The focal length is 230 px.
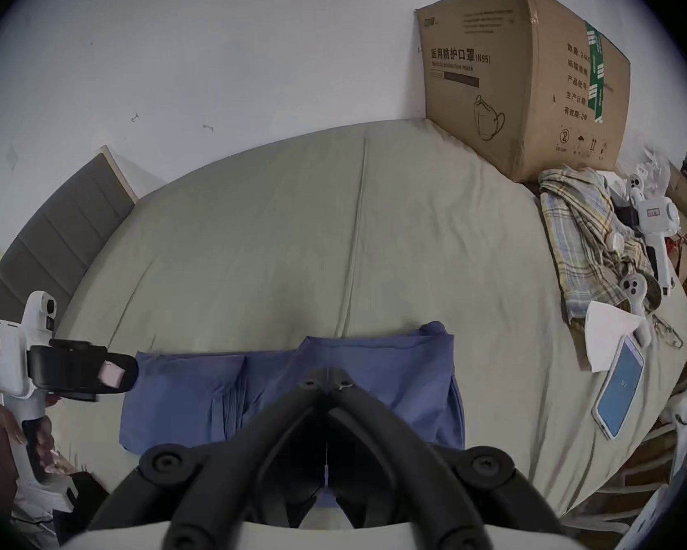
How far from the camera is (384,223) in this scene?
0.384 meters

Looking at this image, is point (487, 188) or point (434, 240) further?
point (487, 188)

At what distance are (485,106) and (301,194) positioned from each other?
0.548m

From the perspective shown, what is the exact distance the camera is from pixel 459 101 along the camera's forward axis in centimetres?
54.3

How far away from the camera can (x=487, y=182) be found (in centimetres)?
43.5

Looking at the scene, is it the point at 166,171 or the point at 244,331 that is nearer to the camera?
the point at 244,331

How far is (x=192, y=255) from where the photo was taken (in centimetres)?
42.0

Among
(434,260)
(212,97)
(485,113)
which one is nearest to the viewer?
(434,260)

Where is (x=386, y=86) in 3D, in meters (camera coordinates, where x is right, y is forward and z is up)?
(0.184, 0.718, 0.748)

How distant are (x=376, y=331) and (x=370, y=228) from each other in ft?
0.602

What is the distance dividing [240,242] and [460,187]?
1.515 ft

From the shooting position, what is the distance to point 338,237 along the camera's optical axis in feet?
1.244

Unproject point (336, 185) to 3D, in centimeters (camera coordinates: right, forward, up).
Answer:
(-1.3, 49.2, 19.9)

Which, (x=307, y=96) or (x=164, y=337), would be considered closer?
(x=164, y=337)

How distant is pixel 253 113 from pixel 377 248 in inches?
32.67

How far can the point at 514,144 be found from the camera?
1.288 feet

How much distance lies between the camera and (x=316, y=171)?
557mm

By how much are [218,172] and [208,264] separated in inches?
21.18

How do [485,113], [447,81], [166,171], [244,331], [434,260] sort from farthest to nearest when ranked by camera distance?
[166,171] > [447,81] > [485,113] > [434,260] > [244,331]

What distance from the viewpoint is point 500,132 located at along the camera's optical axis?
1.398ft

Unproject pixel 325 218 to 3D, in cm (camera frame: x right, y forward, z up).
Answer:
(-3.2, 41.7, 10.3)

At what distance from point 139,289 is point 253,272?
31.5 cm

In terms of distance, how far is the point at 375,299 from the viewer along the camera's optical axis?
0.294 metres
